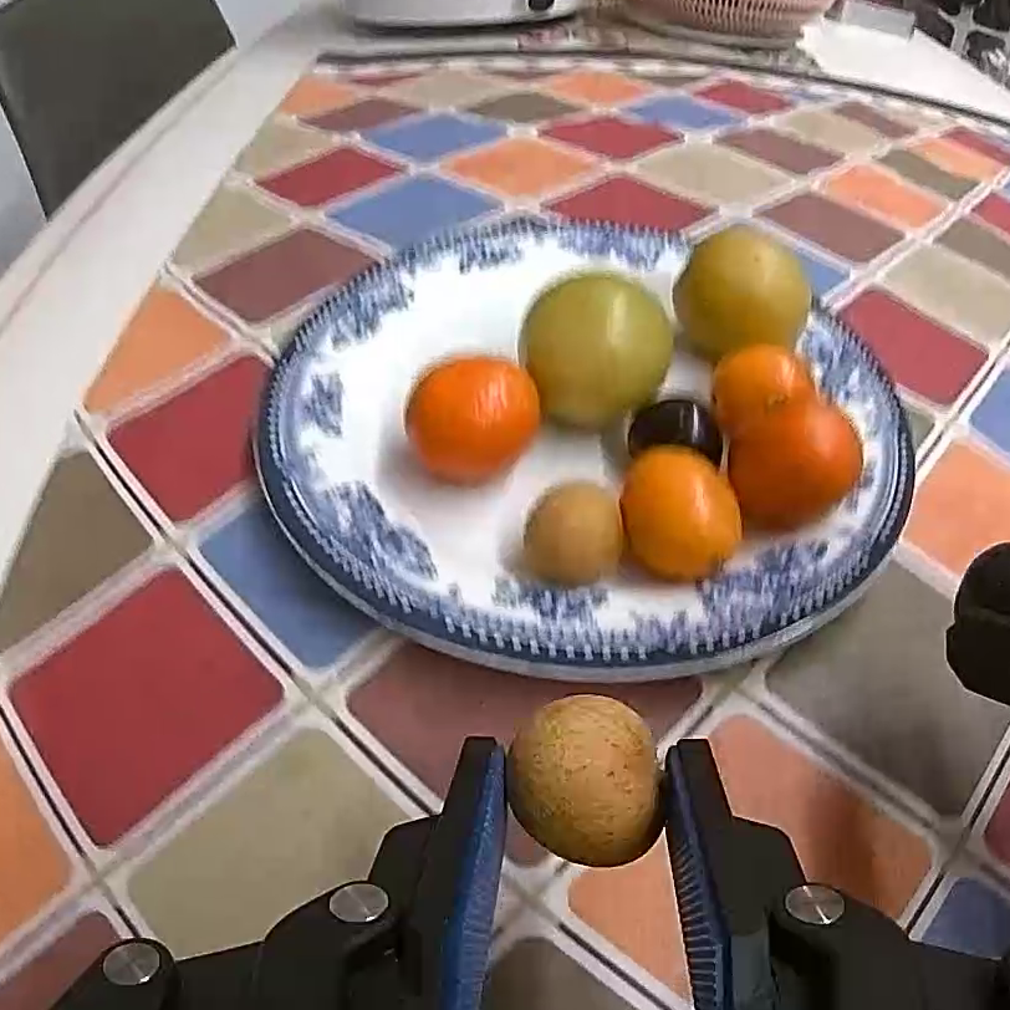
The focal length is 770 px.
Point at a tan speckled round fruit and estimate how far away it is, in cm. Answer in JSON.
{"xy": [582, 758], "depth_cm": 10.7}
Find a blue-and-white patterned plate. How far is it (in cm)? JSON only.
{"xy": [423, 556], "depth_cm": 20.3}
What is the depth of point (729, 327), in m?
0.250
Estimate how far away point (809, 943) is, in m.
0.069
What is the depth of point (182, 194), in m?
0.360
